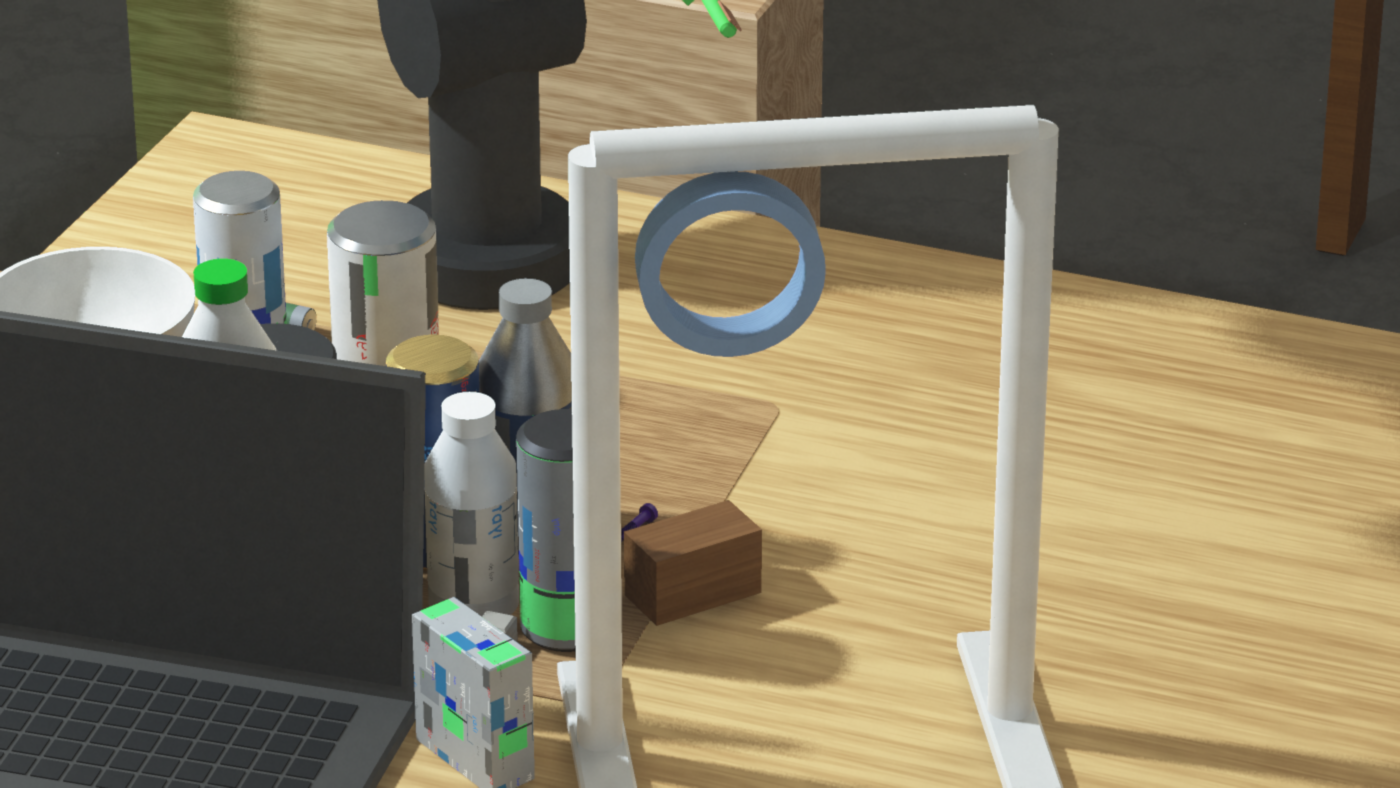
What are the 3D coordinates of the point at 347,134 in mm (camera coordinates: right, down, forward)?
(-328, -241, 4323)

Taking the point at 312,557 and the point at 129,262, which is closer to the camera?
the point at 312,557

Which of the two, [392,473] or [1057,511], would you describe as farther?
[1057,511]

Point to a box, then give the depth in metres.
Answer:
[473, 695], 2.503 metres

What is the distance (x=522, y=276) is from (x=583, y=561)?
0.527 meters

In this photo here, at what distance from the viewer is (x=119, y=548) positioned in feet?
8.513

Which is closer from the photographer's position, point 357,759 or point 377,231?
point 357,759

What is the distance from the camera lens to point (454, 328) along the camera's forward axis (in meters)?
2.967

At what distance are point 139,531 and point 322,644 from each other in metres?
0.120

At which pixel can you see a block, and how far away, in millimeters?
(692, 562), 2660 millimeters

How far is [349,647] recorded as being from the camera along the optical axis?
2579mm

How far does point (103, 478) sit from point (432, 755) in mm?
240

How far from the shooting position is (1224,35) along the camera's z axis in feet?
17.906

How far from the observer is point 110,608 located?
102.81 inches

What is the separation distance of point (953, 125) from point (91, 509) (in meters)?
0.553

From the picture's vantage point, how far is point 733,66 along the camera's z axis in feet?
13.560

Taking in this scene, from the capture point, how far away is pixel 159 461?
2.567m

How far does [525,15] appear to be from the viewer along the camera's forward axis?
2907 millimetres

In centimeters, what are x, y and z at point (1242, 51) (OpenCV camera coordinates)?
(63.2, -39.9, 542.1)
